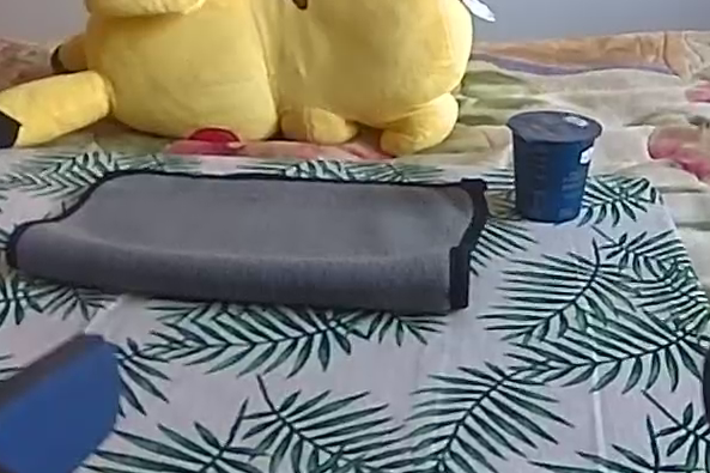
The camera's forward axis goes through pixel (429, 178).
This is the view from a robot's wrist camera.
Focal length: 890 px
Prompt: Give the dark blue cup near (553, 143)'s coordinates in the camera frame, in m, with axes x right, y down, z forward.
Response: [0.096, 0.007, 0.617]

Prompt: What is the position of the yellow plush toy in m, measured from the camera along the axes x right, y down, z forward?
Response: [-0.160, -0.104, 0.831]

